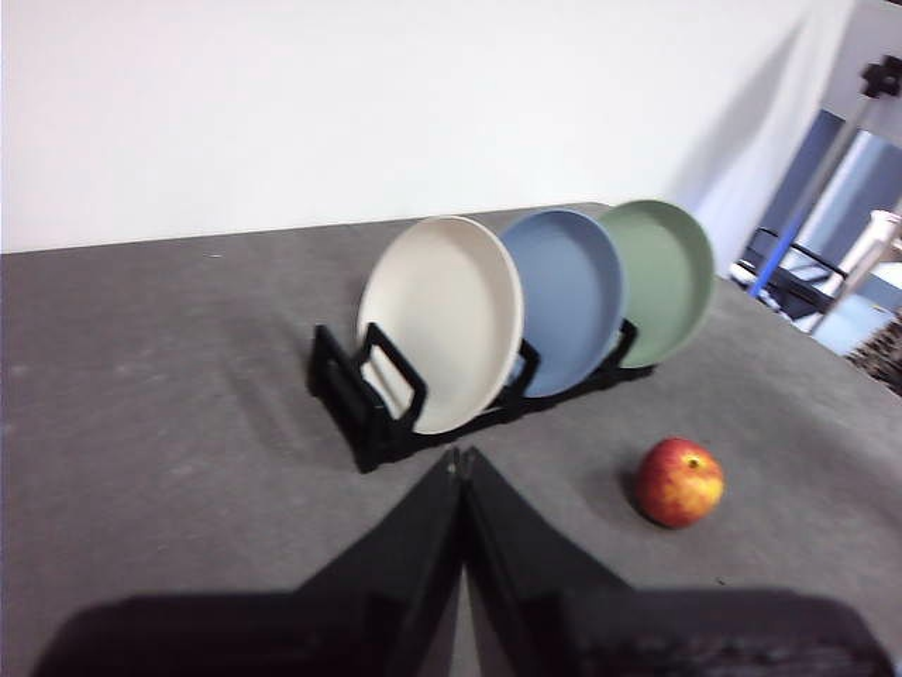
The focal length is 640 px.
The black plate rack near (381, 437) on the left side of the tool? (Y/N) Y.
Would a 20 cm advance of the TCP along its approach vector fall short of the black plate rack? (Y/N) Y.
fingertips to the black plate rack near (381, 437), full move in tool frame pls Left 7.0 cm; down 20.4 cm; forward 37.8 cm.
